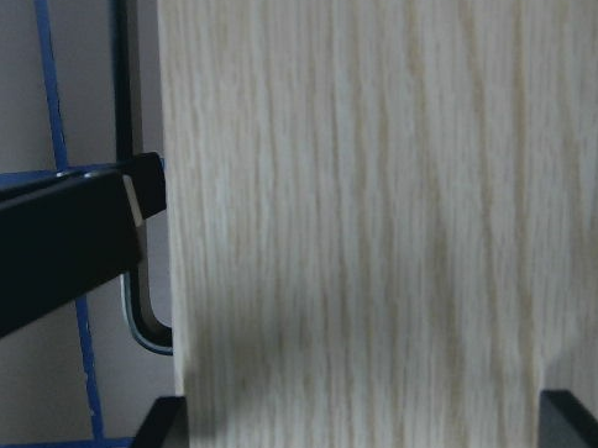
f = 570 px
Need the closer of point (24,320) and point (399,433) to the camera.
point (24,320)

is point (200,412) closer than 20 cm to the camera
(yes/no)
yes

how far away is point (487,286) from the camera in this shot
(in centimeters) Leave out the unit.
15.0

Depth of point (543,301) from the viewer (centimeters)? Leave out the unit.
14.9

